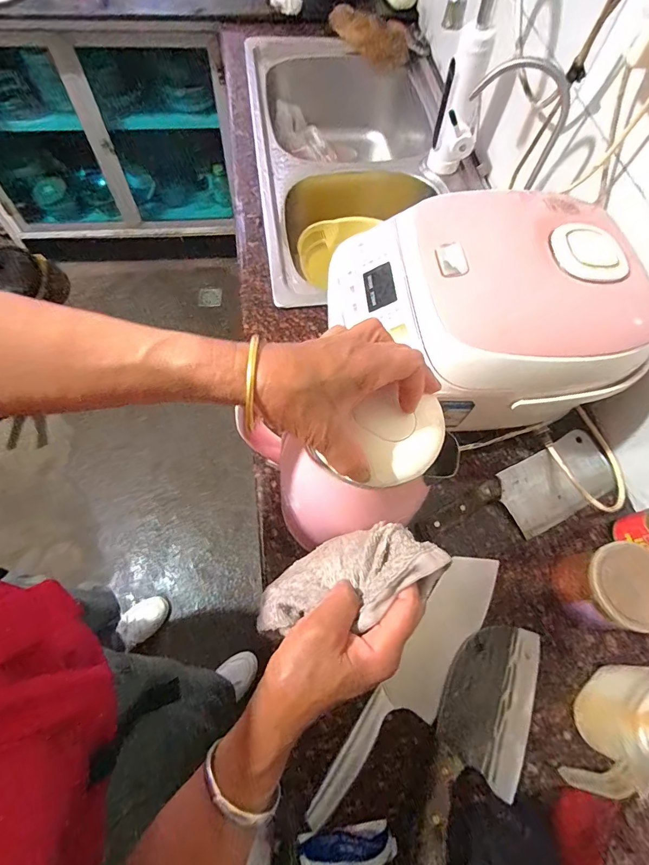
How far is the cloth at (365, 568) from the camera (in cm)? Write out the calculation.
Endpoints: (264, 635), (430, 542)
Physical size ~ 13.5 cm
Size in pixels = sqrt((430 - 264)**2 + (635 - 542)**2) = 190 px
Focal length ~ 410 px
Distance = focal length * physical size / size in pixels = 410 * 13.5 / 190 = 29.1 cm
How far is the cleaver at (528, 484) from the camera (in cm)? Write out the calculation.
Endpoints: (420, 537), (596, 445)
Physical size ~ 25.4 cm
Size in pixels = sqrt((596 - 420)**2 + (537 - 445)**2) = 199 px
Distance = focal length * physical size / size in pixels = 410 * 25.4 / 199 = 52.3 cm
